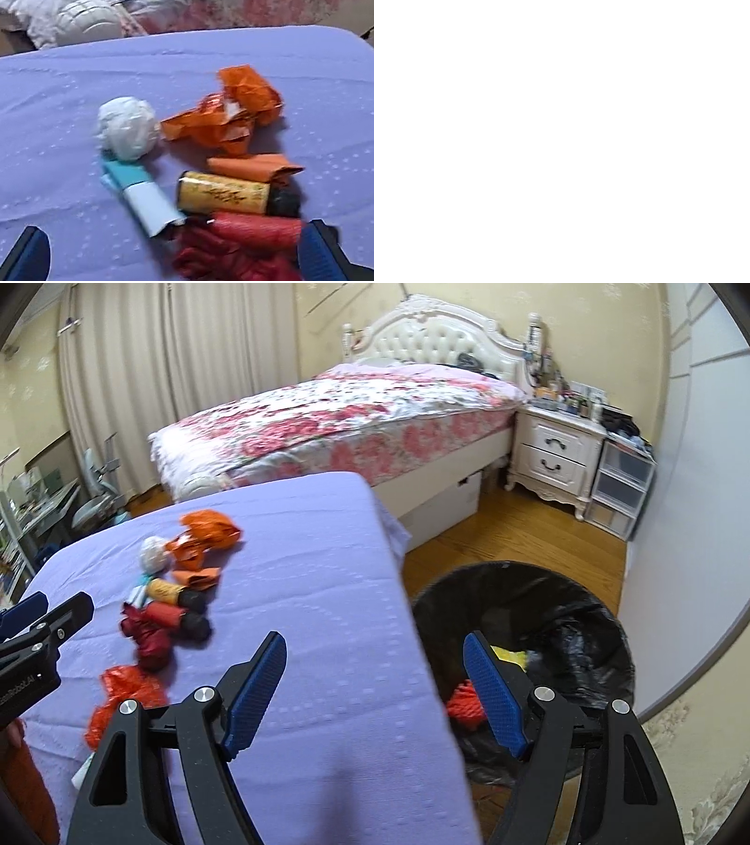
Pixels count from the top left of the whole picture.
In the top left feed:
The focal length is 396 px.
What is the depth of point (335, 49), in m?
0.374
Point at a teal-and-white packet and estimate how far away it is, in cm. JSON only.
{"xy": [139, 196], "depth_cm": 21.8}
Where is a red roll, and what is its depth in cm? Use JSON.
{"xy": [258, 232], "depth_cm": 19.1}
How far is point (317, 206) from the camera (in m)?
0.225
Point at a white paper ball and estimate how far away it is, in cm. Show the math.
Location: (129, 129)
Endpoints: (129, 96), (129, 162)
Apparent size = 162 - 96 = 66 px
Actual size ~ 4.3 cm
Depth = focal length * actual size / apparent size = 396 * 4.3 / 66 = 25.8 cm
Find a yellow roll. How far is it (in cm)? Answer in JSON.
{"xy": [226, 193], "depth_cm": 21.4}
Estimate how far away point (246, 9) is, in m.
0.715
